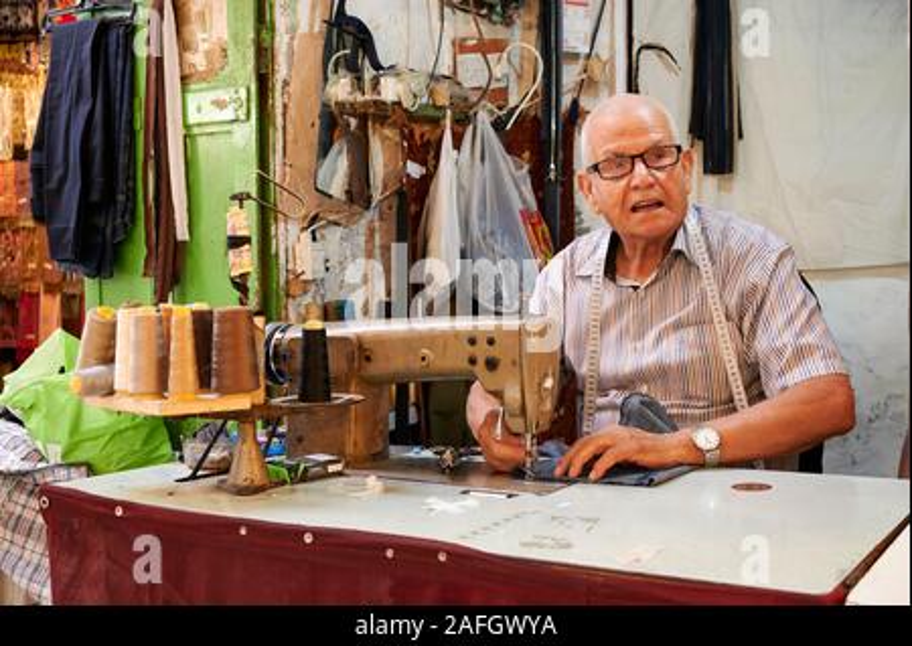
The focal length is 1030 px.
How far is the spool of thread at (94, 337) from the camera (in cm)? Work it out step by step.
Opposite edges: (99, 306), (95, 366)
Physical size ≈ 9.8 cm
Size in pixels = sqrt((99 - 95)^2 + (366 - 306)^2) = 60 px
Distance = focal length * physical size / size in pixels = 1030 * 9.8 / 60 = 168.2 cm
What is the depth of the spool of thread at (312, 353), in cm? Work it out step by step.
Opposite edges: (314, 303), (314, 403)
Physical size ≈ 16.8 cm
Size in pixels = 403 - 303 = 100 px
Distance = focal length * physical size / size in pixels = 1030 * 16.8 / 100 = 173.0 cm
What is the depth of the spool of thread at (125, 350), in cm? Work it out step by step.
Opposite edges: (127, 306), (119, 393)
Physical size ≈ 13.7 cm
Size in pixels = sqrt((127 - 119)^2 + (393 - 306)^2) = 87 px
Distance = focal length * physical size / size in pixels = 1030 * 13.7 / 87 = 162.2 cm
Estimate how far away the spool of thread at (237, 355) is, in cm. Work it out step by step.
Opposite edges: (235, 306), (235, 394)
Physical size ≈ 13.6 cm
Size in pixels = 394 - 306 = 88 px
Distance = focal length * physical size / size in pixels = 1030 * 13.6 / 88 = 159.2 cm
